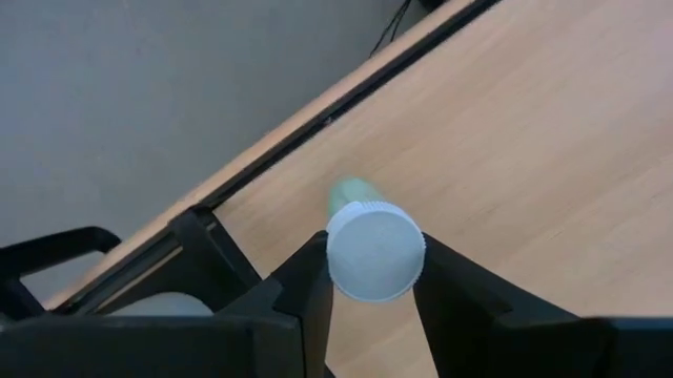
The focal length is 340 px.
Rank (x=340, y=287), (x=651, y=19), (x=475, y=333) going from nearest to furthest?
(x=475, y=333)
(x=340, y=287)
(x=651, y=19)

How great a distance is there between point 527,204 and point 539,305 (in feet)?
0.323

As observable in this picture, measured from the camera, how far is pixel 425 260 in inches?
3.39

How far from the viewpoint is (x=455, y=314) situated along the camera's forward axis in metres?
0.071

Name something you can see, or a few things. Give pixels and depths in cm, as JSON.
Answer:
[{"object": "white cap", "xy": [367, 252], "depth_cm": 8.5}]

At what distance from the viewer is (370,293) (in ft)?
0.283

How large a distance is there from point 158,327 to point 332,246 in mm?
53

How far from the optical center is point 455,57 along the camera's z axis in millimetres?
143

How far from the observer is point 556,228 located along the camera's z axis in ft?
0.485

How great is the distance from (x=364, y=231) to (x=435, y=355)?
36mm

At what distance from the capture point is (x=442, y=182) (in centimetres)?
14.7

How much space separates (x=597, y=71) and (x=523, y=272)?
9.1 cm

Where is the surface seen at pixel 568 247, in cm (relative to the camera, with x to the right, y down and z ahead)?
(10.1, 2.4, 14.9)

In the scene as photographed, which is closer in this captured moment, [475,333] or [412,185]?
[475,333]

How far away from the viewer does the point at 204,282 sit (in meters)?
0.156

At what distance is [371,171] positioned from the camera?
147 millimetres

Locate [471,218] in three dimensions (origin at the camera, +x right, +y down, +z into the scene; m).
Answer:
(0.058, 0.012, 0.149)

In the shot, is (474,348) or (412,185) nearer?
(474,348)
